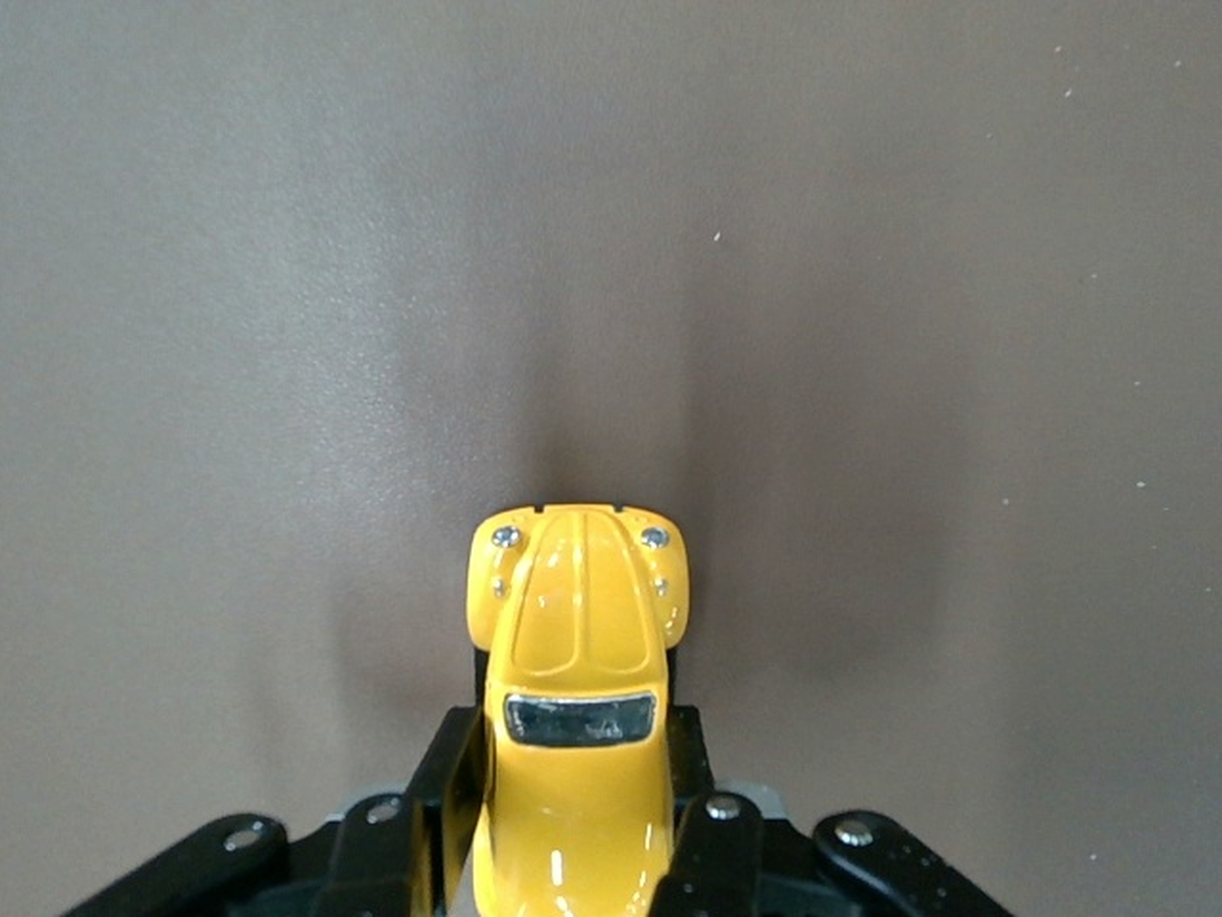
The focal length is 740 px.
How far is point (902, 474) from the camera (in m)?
0.18
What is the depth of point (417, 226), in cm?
15.8
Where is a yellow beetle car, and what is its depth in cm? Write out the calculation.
Position in the image: (575, 587)
Endpoints: (484, 710), (665, 710)
Size in pixels = 665 - 484 = 181 px
True size: about 3.4 cm
Distance = focal length * true size / size in pixels = 740 * 3.4 / 181 = 13.9 cm
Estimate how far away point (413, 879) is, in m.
0.10
